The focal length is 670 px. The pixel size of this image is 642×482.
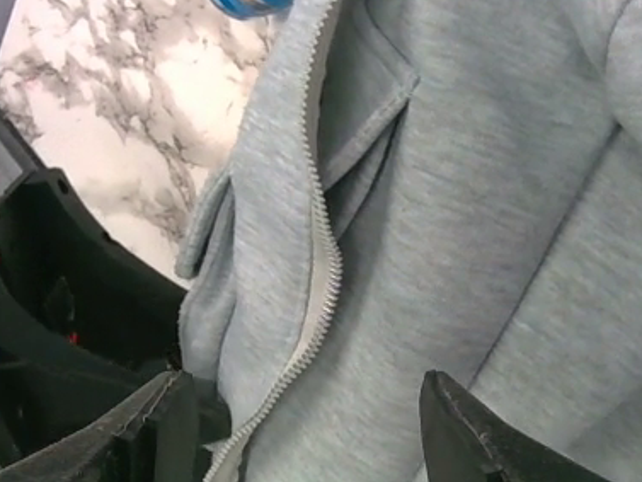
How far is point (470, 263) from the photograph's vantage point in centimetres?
19.3

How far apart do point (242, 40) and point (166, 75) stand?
0.247ft

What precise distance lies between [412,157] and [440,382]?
0.269 feet

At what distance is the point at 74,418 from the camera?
0.837 ft

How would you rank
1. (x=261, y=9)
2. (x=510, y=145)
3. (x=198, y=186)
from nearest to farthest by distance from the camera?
(x=510, y=145), (x=261, y=9), (x=198, y=186)

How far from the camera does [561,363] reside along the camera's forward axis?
0.657 ft

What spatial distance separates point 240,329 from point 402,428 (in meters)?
0.078

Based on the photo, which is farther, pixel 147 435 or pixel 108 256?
pixel 108 256

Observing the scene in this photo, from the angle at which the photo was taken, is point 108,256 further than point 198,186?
No

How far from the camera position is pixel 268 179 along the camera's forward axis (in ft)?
0.731

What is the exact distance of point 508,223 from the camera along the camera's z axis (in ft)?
0.619

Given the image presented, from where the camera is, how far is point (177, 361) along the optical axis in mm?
318

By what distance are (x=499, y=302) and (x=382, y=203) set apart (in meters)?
0.046

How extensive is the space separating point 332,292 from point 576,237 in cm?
7.6

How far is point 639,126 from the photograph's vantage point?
0.532ft

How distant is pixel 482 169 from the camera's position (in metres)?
0.185

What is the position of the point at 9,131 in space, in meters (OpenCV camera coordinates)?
(-0.282, -0.098, 0.617)

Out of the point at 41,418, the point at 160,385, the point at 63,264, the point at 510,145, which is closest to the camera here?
the point at 160,385

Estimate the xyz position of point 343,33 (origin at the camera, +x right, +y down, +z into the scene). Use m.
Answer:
(0.007, -0.062, 0.207)

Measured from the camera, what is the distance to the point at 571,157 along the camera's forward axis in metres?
0.180

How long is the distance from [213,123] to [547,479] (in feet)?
1.273

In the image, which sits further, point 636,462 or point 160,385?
point 636,462

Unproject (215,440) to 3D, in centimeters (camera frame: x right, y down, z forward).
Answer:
(-4.3, 8.2, 26.9)
